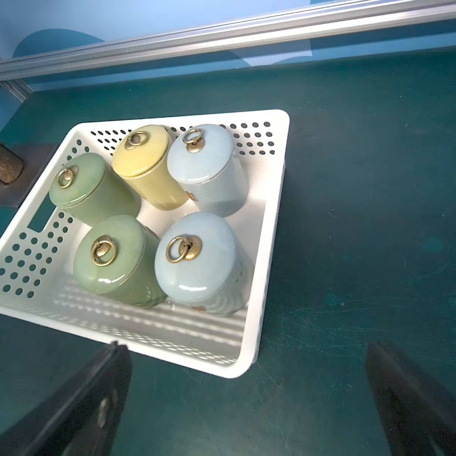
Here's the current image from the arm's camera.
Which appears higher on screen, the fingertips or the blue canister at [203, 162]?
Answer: In the camera image, the blue canister at [203, 162] appears higher than the fingertips.
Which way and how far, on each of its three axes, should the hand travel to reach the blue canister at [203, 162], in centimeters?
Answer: Expressed in the hand's own frame, the displacement to the blue canister at [203, 162] is 4.5 cm to the left, 1.3 cm up and 21.4 cm forward.
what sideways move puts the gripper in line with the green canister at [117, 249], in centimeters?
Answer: In the left-right direction, the green canister at [117, 249] is displaced from the claw by 12.8 cm to the left.
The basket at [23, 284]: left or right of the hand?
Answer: Compared with the jaws, the basket is off to the left.
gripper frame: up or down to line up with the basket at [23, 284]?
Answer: In the gripper frame, the vertical direction toward the basket at [23, 284] is down.
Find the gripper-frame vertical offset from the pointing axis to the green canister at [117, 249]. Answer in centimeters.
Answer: The gripper's vertical error to the green canister at [117, 249], expressed in its own frame, is 5.4 cm down.
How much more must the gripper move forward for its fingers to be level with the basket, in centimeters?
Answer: To be level with the basket, the gripper must still advance 19.7 cm.
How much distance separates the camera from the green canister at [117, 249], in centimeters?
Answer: The green canister at [117, 249] has a depth from the camera of 25.7 cm.
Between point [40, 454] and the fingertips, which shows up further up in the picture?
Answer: In the picture, the fingertips appear further up.
